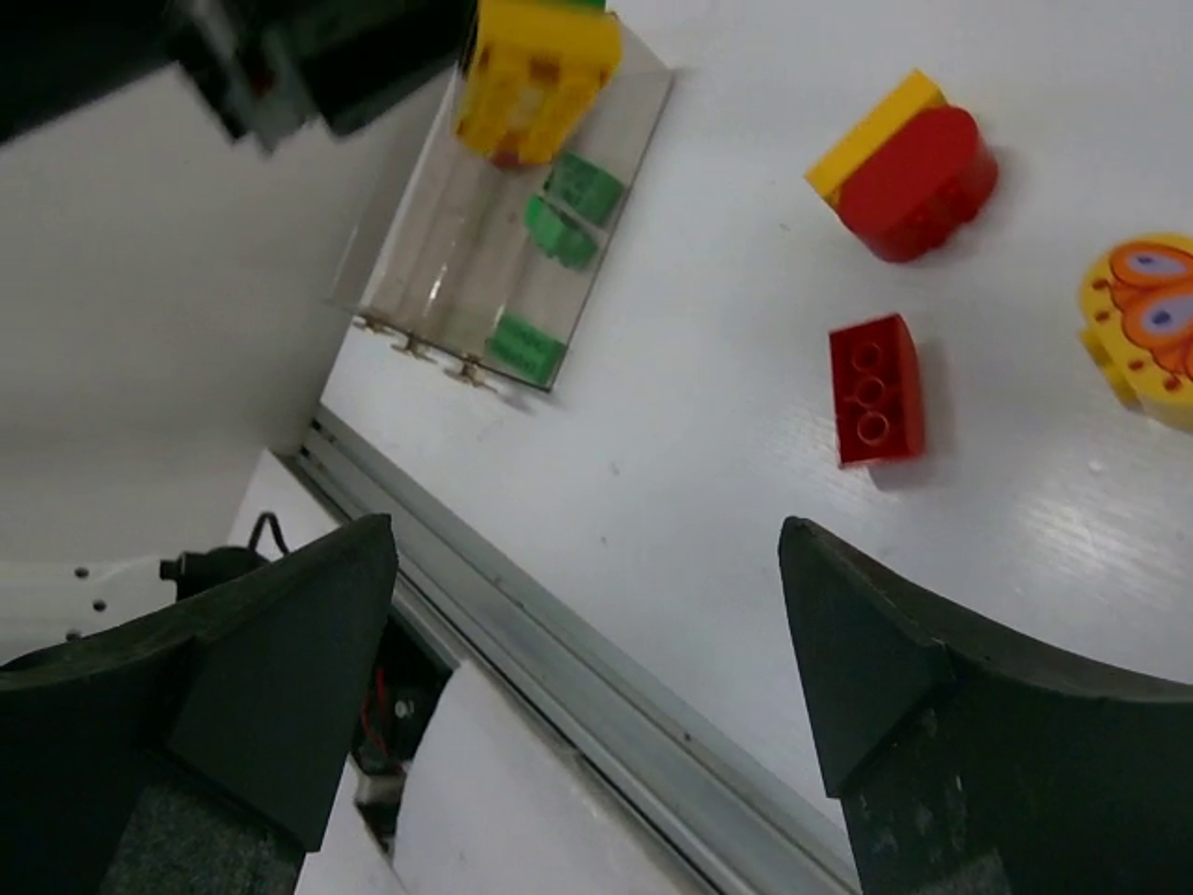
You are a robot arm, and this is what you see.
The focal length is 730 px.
For the yellow lego at (545, 56) to end up at the red lego at (877, 368), does it shift right or left?
a: right
b: left
a: right
Does the red lego at (877, 368) measure less than 53 mm in width?
a: Yes
b: No
a: Yes
Using the red lego at (877, 368) as the anchor, say whether the green lego at (586, 187) is right or left of it in the image.
a: left
b: right
a: left
Which is it for the red lego at (877, 368) to reach the yellow lego at (545, 56): farther from the camera, or closer to it?
a: closer
b: farther
a: closer
